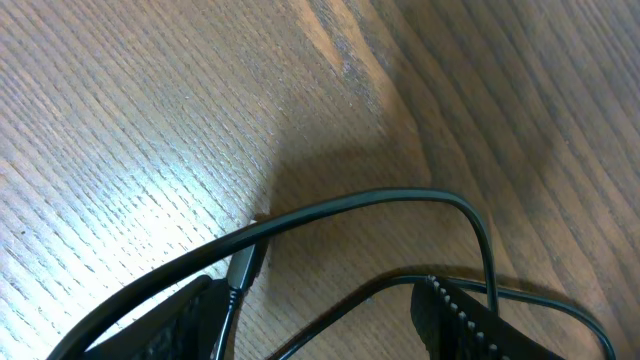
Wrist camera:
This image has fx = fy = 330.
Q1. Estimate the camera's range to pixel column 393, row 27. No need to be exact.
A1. 5 in

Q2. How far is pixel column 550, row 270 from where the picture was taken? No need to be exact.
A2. 6 in

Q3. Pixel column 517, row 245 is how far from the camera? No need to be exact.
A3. 6 in

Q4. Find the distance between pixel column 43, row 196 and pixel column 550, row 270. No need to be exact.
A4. 9 in

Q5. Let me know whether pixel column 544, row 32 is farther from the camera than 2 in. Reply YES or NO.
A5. YES

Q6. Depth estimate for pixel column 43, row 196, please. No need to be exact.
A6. 5 in

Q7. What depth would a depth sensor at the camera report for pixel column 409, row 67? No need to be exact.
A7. 5 in

